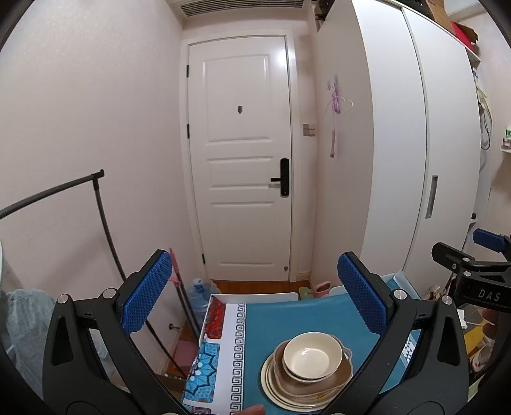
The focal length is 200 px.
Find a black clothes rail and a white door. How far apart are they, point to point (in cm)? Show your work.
Black clothes rail: at (100, 206), depth: about 49.3 cm
White door: at (243, 165), depth: about 132.8 cm
Offset in the image plane: about 50.9 cm
Depth offset = 132.8 - 49.3 = 83.5 cm
Distance = sqrt(offset in the image plane^2 + depth offset^2) = sqrt(50.9^2 + 83.5^2) = 97.8 cm
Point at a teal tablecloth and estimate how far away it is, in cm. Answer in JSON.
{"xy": [287, 322], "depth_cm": 54.0}
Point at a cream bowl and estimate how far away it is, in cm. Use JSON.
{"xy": [308, 354], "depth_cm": 34.5}
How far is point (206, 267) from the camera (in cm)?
157.1
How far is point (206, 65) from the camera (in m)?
1.10
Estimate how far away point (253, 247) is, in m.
1.51
